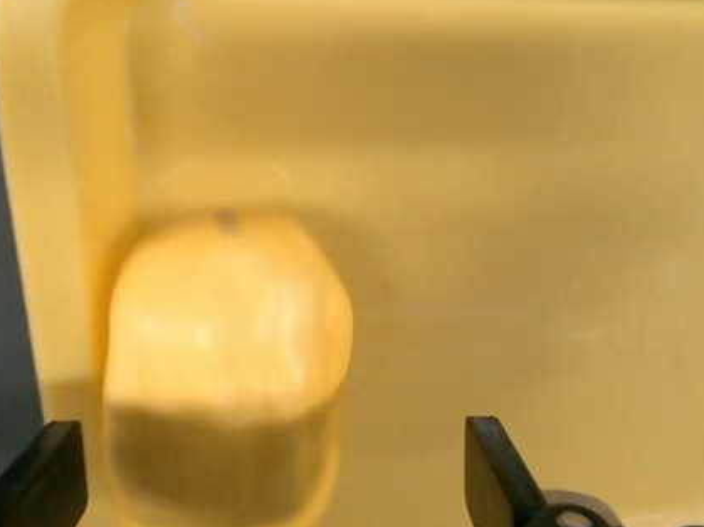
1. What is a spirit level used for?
It is used to check whether a surface is perfectly horizontal or vertical.
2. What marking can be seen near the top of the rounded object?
It has a small brownish spot near its top.
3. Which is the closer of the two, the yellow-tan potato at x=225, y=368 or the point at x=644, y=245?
the yellow-tan potato at x=225, y=368
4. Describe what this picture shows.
A smooth, rounded yellow object, like a potato or fruit, sits in a yellow tray with dark gripper fingers at the bottom of the view.
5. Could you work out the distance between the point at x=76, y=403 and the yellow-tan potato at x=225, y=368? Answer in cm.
4.7 cm
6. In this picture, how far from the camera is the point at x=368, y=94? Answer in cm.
17.5 cm
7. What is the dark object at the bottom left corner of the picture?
A black gripper finger
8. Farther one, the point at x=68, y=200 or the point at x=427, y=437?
the point at x=427, y=437
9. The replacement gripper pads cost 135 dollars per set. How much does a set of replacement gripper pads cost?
135 dollars
